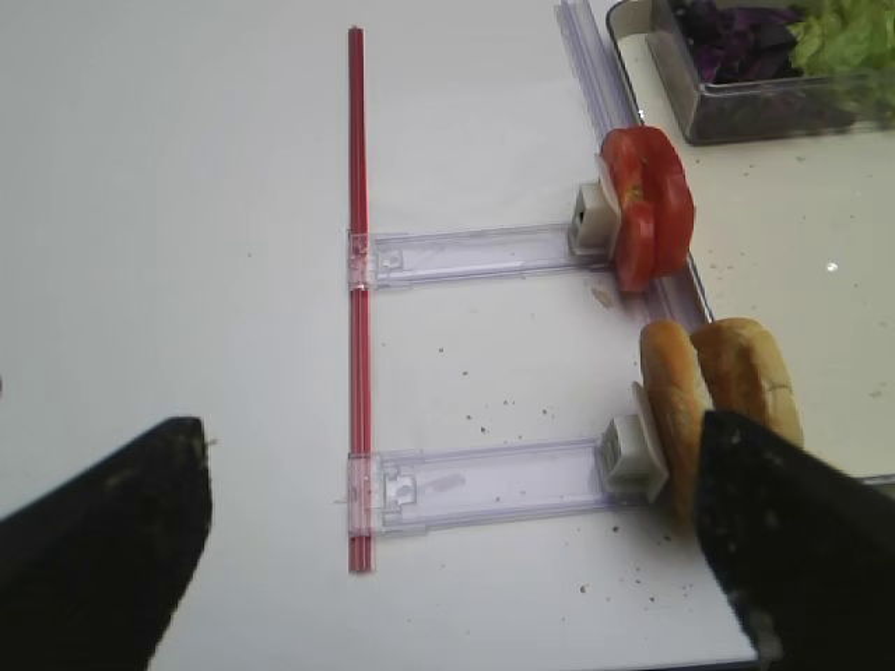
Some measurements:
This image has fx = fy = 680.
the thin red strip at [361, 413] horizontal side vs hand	left
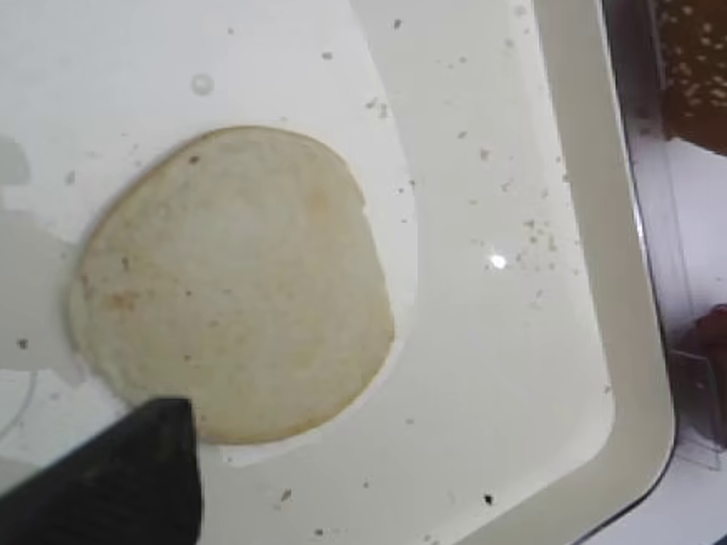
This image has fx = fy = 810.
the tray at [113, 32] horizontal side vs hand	left
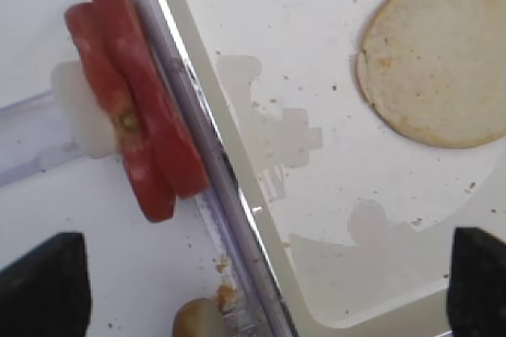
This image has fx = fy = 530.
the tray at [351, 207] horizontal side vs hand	right
